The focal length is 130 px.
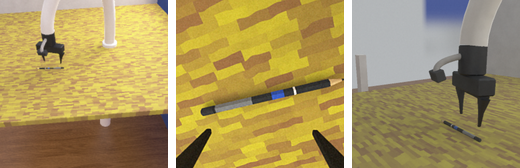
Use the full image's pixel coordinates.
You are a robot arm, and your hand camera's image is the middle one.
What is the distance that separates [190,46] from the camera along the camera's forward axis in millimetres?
123

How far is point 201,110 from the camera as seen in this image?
0.135 meters

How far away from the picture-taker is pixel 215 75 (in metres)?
0.131

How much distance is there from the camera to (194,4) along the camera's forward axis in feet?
0.370

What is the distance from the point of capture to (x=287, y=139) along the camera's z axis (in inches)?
5.97

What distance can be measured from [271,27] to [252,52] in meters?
0.028

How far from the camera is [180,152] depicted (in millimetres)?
161

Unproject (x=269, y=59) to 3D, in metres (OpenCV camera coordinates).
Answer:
(0.010, -0.023, 0.125)

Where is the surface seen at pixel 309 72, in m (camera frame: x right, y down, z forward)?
(0.049, -0.011, 0.127)

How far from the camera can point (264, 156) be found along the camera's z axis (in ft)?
0.524

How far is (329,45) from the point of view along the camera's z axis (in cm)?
11.9

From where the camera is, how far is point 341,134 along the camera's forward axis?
14.8 centimetres

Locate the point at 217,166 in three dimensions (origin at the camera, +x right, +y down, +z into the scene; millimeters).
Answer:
(-55, 107, 167)

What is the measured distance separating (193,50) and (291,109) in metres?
0.115

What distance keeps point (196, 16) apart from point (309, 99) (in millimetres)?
134
